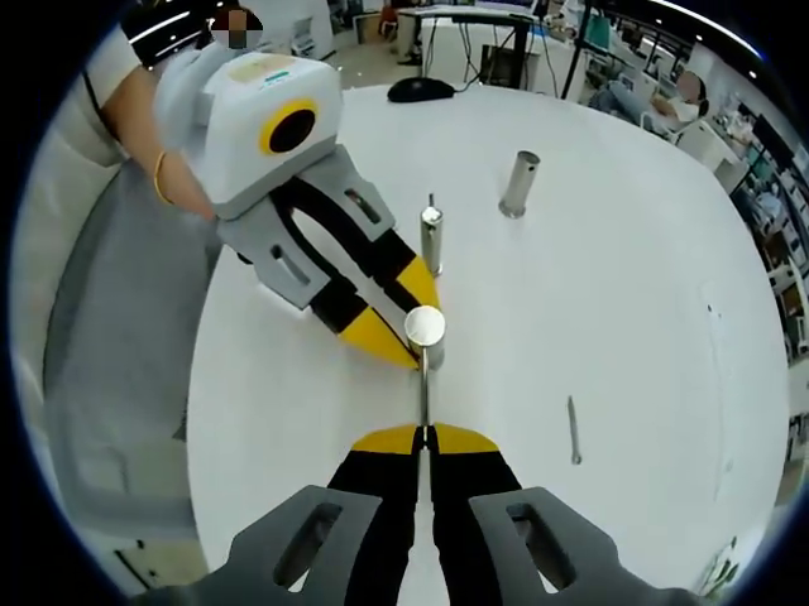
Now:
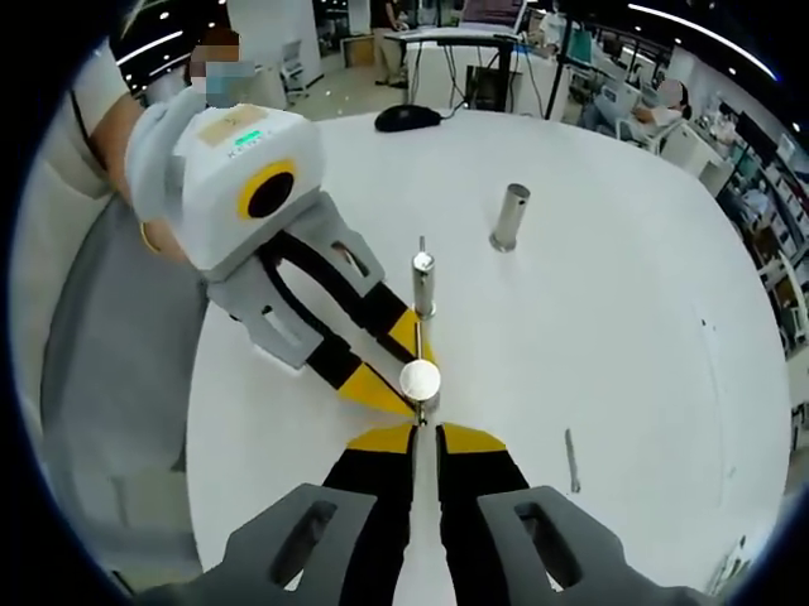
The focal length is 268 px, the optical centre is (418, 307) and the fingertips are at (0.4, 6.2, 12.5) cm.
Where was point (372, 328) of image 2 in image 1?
[379, 276]
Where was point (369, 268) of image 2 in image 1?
[380, 215]
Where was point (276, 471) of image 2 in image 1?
[276, 427]
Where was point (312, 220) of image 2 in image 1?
[326, 168]
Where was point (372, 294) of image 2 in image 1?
[381, 240]
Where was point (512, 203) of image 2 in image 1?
[521, 169]
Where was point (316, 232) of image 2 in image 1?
[330, 179]
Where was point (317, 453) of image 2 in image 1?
[319, 407]
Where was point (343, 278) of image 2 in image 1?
[354, 223]
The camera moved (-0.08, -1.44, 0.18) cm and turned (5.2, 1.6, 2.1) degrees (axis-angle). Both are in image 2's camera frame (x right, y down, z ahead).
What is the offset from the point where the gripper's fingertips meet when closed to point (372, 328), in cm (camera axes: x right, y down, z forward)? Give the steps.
Same point in image 1: (379, 276)
Lens distortion: small
With the camera's turn undone = (379, 276) rotated by (-5.2, -1.6, -2.1) degrees = (371, 302)
Parallax in y = 302 - 328 = -26 px
Pixels from centre = 302 - 307 = -5 px
Depth = (focal length * move down - pixels from centre * move ahead) / parallax = (268 * (-1.44) - (-5) * 0.18) / (-26) = (-385.92 - (-0.9)) / (-26) = -385.02 / (-26) = 14.8 cm
Right of the camera = (x - centre x) * depth / focal length = (372 - 418) * 14.8 / 268 = -2.5 cm
Down from the camera = (y - centre y) * depth / focal length = (328 - 307) * 14.8 / 268 = 1.2 cm
Offset = (right, down, depth) - fingertips = (-2.5, 1.2, 14.8) - (0.4, 6.2, 12.5) = (-2.9, -5.0, 2.3) cm
Between the fingers? no
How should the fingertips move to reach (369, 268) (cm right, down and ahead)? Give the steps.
Same point in image 1: (380, 215)
Lens distortion: too large to triangulate
Depth: about 14.4 cm
Right of the camera = (x - centre x) * depth / focal length = (369 - 418) * 14.4 / 268 = -2.6 cm
Down from the camera = (y - centre y) * depth / focal length = (268 - 307) * 14.4 / 268 = -2.1 cm
Offset = (right, down, depth) - fingertips = (-2.6, -2.1, 14.4) - (0.4, 6.2, 12.5) = (-3.0, -8.3, 1.9) cm
Between the fingers? no
